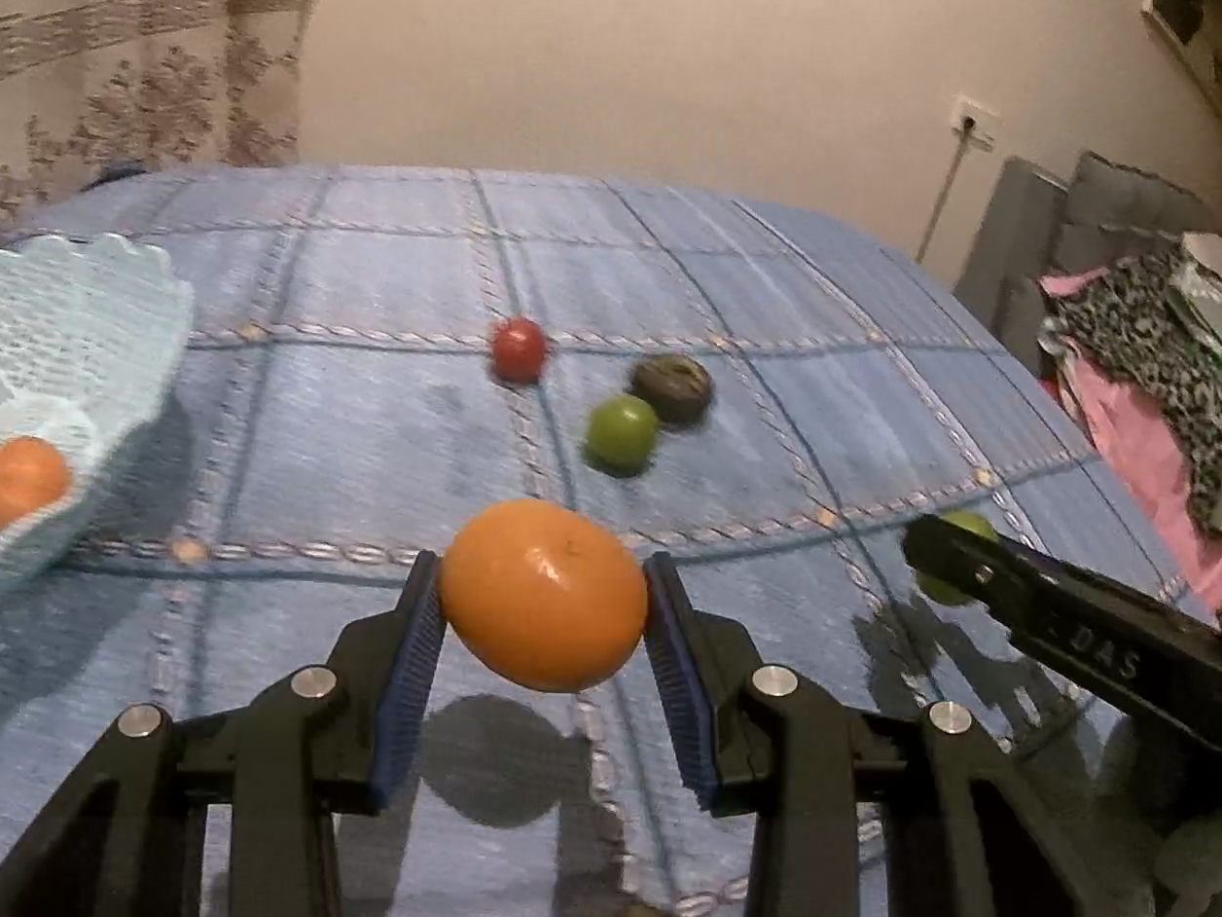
Query: To get to the smooth orange fruit at [543, 592], must the pale blue lattice plastic basket at [61, 338] move right or left in the picture?
A. right B. left
Result: A.
Query: Depth check: is the smooth orange fruit at [543, 592] closer to or farther from the camera than the pale blue lattice plastic basket at [61, 338] is? Select closer or farther.
A. farther B. closer
Result: B.
Query: is the pale blue lattice plastic basket at [61, 338] down or up from the smooth orange fruit at [543, 592] in the frame
A. up B. down
Result: A.
Query: Considering the gripper fingers open to 60 millimetres, is the smooth orange fruit at [543, 592] too wide to fit between them?
A. Yes B. No
Result: B.
